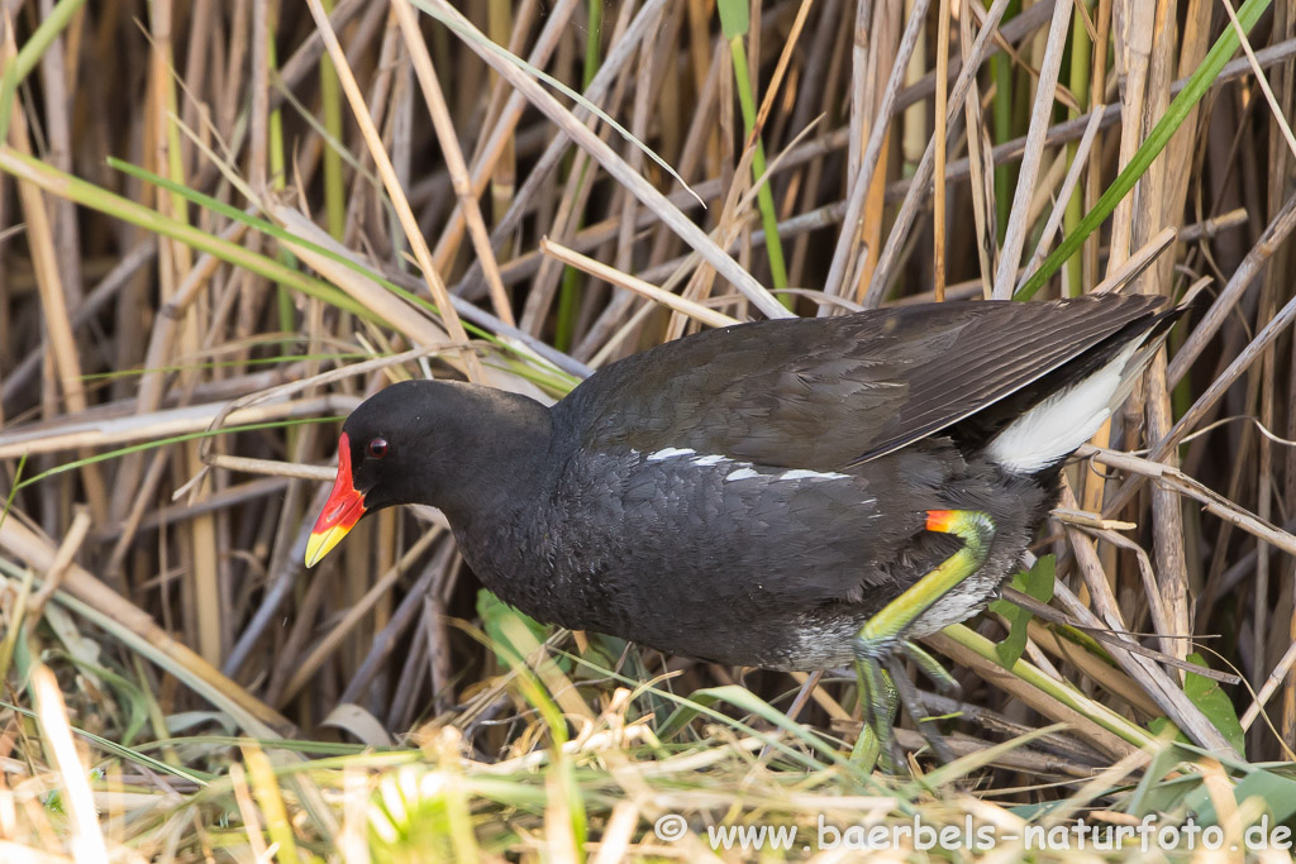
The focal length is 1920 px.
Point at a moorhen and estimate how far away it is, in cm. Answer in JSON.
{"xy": [766, 477], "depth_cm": 64.6}
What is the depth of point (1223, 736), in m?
0.685
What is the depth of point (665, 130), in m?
0.823
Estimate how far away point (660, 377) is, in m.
0.676
